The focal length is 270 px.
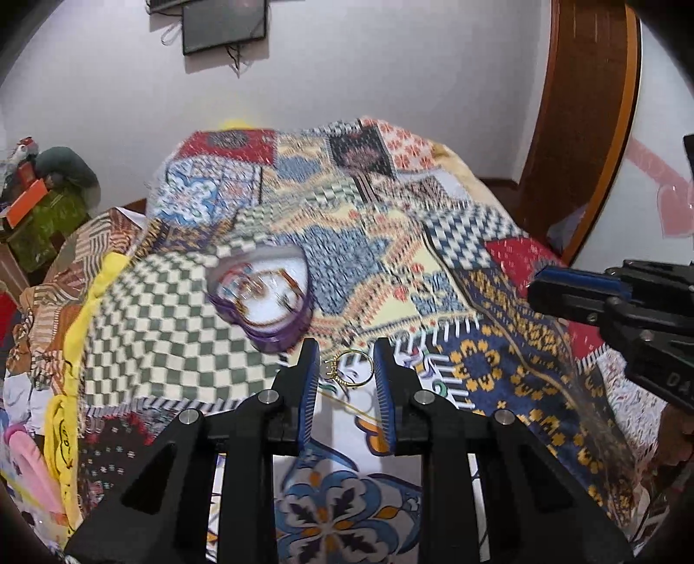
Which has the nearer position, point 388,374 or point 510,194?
point 388,374

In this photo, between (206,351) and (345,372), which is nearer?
(345,372)

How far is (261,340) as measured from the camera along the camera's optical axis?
20.8cm

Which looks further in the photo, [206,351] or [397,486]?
[206,351]

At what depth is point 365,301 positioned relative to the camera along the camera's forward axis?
217 millimetres

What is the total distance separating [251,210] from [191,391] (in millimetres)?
322

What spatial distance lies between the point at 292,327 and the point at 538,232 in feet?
6.084

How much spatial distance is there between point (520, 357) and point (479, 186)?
1.676 ft

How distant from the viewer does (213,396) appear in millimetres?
181

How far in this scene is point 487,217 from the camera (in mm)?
362

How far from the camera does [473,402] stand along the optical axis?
14.7 centimetres

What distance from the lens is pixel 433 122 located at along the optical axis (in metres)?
1.390

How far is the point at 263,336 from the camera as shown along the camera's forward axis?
204 mm

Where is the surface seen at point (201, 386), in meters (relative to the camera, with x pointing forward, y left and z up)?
(0.184, 0.121, -0.088)

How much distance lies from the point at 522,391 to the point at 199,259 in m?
0.332

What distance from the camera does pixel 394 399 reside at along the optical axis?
8.0 cm

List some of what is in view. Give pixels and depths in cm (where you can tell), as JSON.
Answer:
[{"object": "thin gold chain", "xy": [347, 404]}, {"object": "thin gold ring", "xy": [354, 368]}, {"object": "heart-shaped purple jewelry box", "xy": [263, 300], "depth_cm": 22.5}, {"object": "patchwork bedspread", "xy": [477, 268], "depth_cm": 27.4}]

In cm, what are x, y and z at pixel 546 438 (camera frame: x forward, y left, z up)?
(10.5, -12.0, -9.6)
